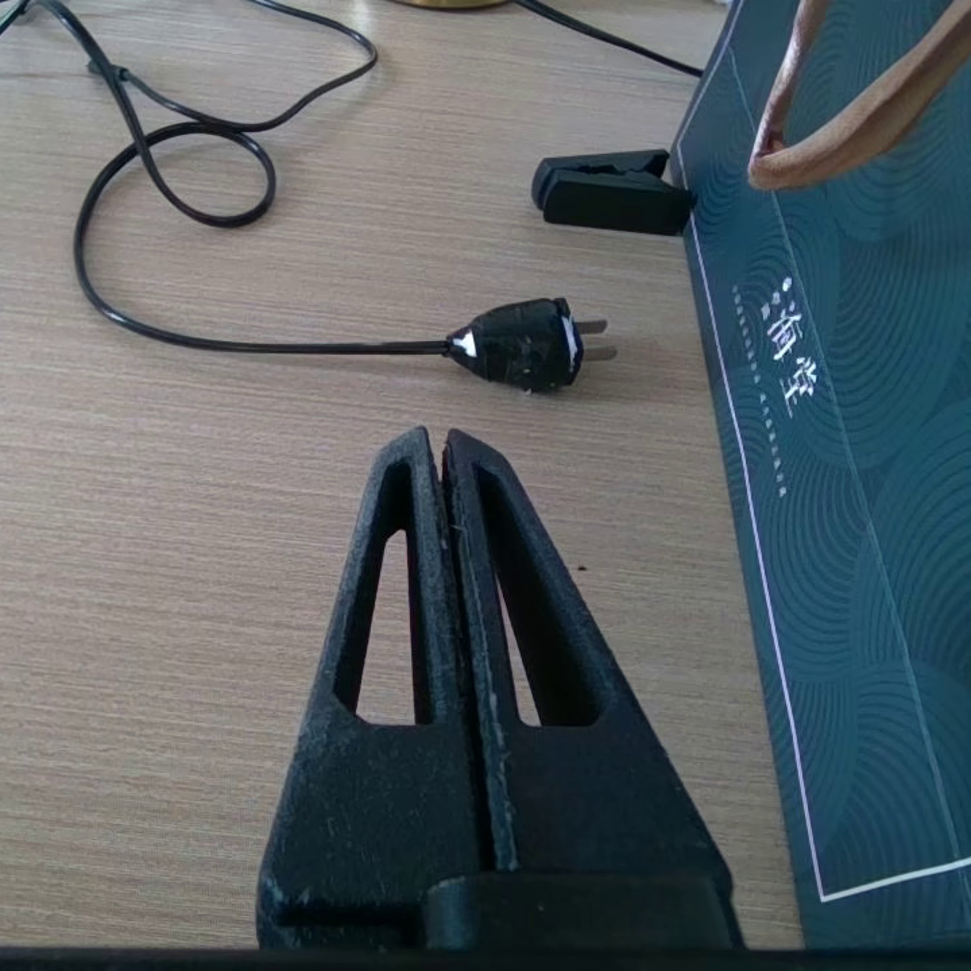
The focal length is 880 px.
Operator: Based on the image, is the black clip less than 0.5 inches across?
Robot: nope
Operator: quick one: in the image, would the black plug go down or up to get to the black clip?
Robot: up
